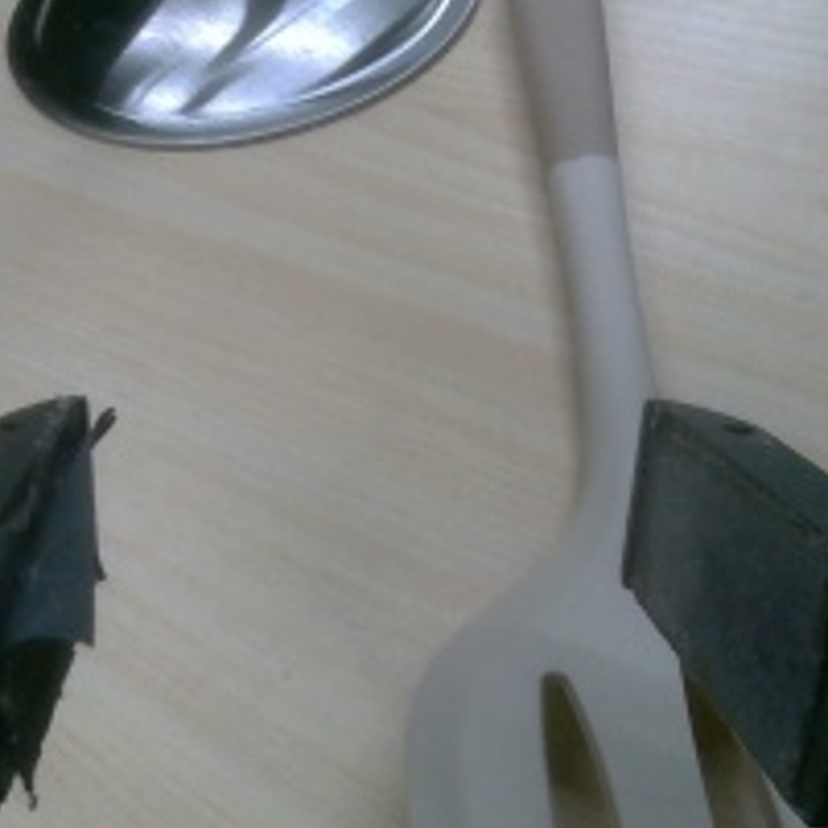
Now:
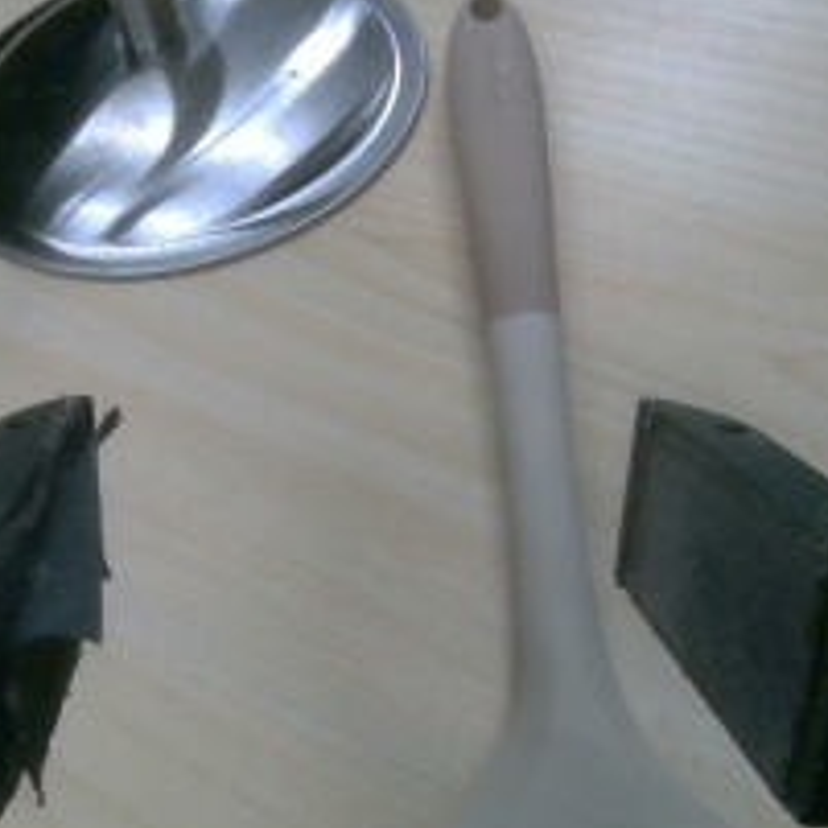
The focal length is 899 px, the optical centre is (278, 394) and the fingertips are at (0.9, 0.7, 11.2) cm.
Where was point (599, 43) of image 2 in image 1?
out of view
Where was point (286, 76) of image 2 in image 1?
out of view
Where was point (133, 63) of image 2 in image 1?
out of view
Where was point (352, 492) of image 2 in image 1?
[420, 321]
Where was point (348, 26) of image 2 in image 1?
out of view
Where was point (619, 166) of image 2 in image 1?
[674, 46]
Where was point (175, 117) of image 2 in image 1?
[245, 2]
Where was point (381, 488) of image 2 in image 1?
[448, 317]
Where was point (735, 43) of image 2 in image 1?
out of view
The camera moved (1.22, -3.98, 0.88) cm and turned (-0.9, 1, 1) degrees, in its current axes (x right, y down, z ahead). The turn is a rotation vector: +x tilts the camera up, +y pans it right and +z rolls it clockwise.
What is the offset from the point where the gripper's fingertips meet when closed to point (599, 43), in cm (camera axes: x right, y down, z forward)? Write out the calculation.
Match in image 1: out of view, so can't triangulate
Depth by eye ≈ 25.5 cm
Right of the camera = (x - centre x) · depth / focal length = (599 - 278) · 25.5 / 899 = 9.1 cm
Down from the camera = (y - centre y) · depth / focal length = (43 - 394) · 25.5 / 899 = -10.0 cm
From the fingertips = (right, down, depth) - fingertips = (9.1, -10.0, 25.5) - (0.9, 0.7, 11.2) = (8.2, -10.7, 14.3) cm
Is that point where the fingertips would close? no
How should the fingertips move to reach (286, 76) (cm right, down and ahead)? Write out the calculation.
Match in image 1: out of view, so can't triangulate
Depth by eye ≈ 25.6 cm
Right of the camera = (x - centre x) · depth / focal length = (286 - 278) · 25.6 / 899 = 0.2 cm
Down from the camera = (y - centre y) · depth / focal length = (76 - 394) · 25.6 / 899 = -9.1 cm
From the fingertips = (right, down, depth) - fingertips = (0.2, -9.1, 25.6) - (0.9, 0.7, 11.2) = (-0.7, -9.8, 14.4) cm
Is that point where the fingertips would close? no
